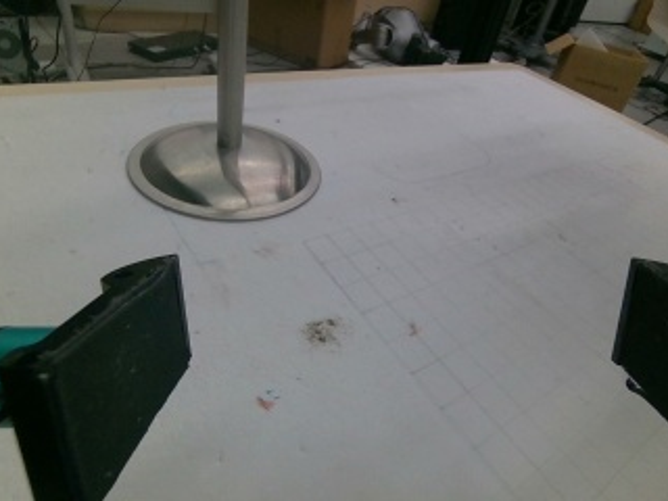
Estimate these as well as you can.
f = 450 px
Input: Depth difference? the spot at pixel <59, 234> vs. the spot at pixel <176, 397>. Measure in inches.
Output: It's 2.7in farther away.
Input: Can you see whether the spot at pixel <3, 103> or the spot at pixel <585, 44> is farther from the camera?
Output: Looks like the spot at pixel <585, 44>.
Input: Could you work out the distance between the spot at pixel <502, 353> and the bare mat @ <495, 209> in inches?
Output: They're about 6.5in apart.
Input: Say which is nearer to the lens: the spot at pixel <393, 422> or the bare mat @ <495, 209>.
Output: Closer: the spot at pixel <393, 422>
Input: what is distance of the spot at pixel <211, 303> to the camera
Measure in inches.
Output: I'd say 10.3in.
